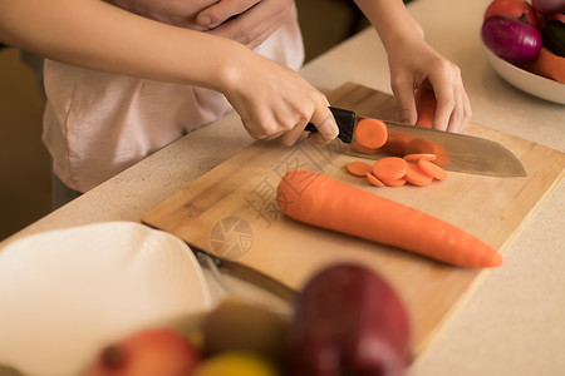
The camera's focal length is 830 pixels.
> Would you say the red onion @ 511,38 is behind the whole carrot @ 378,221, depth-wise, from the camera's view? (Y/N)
Y
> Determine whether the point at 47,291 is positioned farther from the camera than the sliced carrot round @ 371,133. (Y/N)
N
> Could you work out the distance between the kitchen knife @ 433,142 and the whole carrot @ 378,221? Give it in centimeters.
approx. 14.1 centimeters
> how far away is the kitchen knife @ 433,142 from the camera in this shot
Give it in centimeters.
approx. 82.6 centimeters
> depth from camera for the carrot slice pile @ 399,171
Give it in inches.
approx. 31.1 inches
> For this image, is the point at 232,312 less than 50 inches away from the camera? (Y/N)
Y
